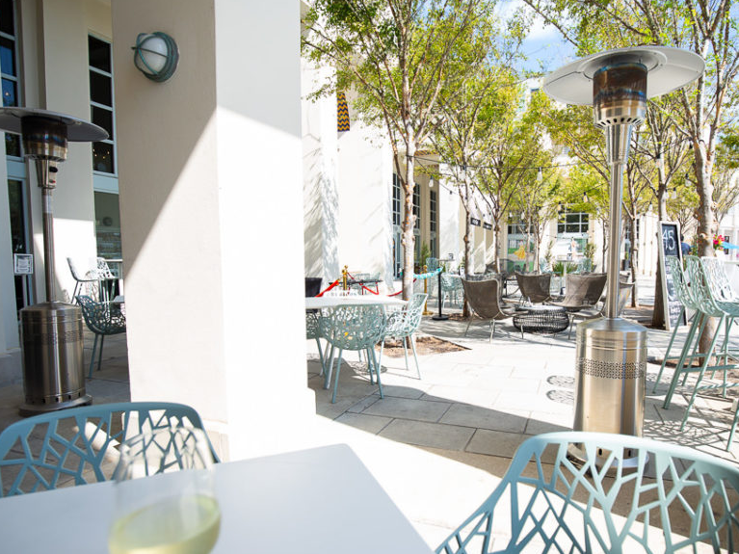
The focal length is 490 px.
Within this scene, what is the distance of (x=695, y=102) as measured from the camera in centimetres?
619

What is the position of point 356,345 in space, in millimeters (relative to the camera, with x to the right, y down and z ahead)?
(-121, 691, 4920)

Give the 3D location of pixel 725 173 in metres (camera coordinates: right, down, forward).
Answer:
(14.29, -4.13, 18.53)

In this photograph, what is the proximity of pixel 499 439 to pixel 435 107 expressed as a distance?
768 cm

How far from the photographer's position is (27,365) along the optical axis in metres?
4.53

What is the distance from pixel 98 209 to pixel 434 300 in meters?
9.17

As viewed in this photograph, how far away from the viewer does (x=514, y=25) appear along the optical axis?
8904 millimetres

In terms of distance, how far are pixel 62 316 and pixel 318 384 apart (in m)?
2.45

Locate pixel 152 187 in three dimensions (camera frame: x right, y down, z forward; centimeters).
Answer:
(-122, -51, 293)

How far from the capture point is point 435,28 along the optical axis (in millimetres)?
7307

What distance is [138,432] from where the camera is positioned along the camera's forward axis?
178cm

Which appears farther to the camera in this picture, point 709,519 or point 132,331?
point 132,331

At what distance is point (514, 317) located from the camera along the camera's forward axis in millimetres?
8047

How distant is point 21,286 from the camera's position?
7.89m

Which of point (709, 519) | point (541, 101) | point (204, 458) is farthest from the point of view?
point (541, 101)

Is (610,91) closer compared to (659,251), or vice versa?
(610,91)

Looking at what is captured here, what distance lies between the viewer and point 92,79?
9.48m

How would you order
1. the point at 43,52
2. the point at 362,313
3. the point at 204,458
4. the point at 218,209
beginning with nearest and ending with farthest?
the point at 204,458 → the point at 218,209 → the point at 362,313 → the point at 43,52

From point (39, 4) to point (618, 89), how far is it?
8.67 m

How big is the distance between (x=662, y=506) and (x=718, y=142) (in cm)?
1397

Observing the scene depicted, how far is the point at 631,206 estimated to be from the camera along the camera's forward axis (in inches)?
542

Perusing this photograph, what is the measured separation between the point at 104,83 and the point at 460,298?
977cm

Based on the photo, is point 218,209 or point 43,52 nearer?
point 218,209
